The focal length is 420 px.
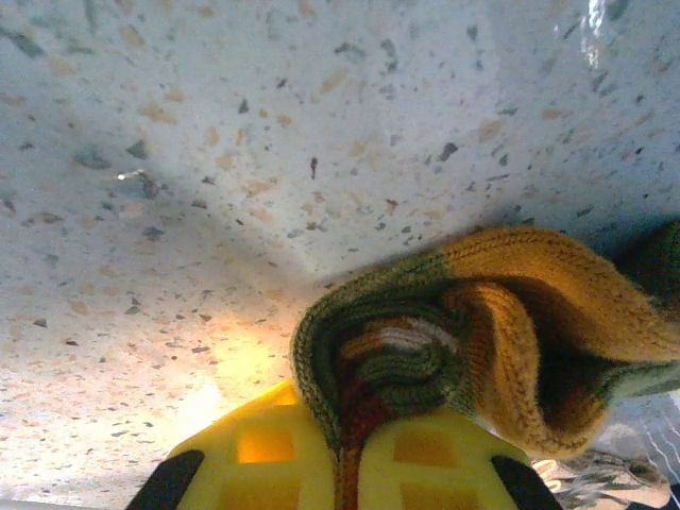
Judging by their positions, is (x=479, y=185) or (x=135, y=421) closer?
(x=479, y=185)

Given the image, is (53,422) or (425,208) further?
(53,422)

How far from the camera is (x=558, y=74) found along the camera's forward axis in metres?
0.057

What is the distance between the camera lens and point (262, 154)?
0.191ft

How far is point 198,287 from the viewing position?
77 millimetres

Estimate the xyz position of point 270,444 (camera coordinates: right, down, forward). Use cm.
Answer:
(-1.2, 3.3, 7.1)

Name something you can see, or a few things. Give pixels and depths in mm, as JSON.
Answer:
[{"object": "olive-green sock", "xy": [500, 319], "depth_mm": 83}]

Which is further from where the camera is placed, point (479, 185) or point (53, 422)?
point (53, 422)

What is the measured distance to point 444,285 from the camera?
8.5 centimetres

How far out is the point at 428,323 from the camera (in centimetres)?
8.2

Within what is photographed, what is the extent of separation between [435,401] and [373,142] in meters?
0.050

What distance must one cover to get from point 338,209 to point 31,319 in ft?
0.200

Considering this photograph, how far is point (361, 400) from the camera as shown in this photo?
0.079m

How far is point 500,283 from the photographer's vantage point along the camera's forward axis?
85 millimetres

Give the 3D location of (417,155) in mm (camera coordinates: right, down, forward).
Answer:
(12, -15, 63)

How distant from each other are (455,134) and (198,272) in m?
0.049

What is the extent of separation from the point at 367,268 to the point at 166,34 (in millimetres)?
52

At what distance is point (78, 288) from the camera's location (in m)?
0.072
